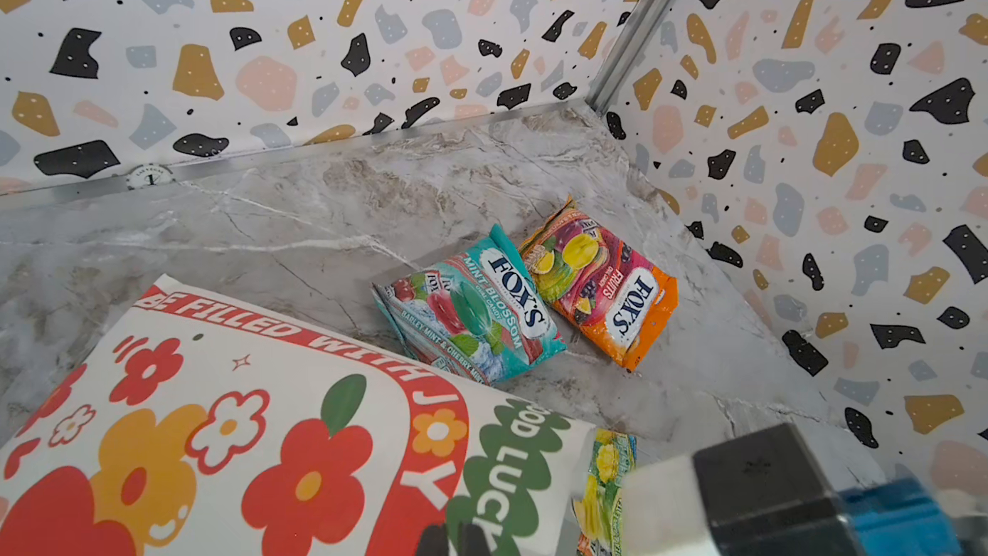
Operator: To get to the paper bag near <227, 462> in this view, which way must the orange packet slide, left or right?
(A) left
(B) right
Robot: A
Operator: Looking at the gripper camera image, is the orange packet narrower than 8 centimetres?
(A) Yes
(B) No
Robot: B
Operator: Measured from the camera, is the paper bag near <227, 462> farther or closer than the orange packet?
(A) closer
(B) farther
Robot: A
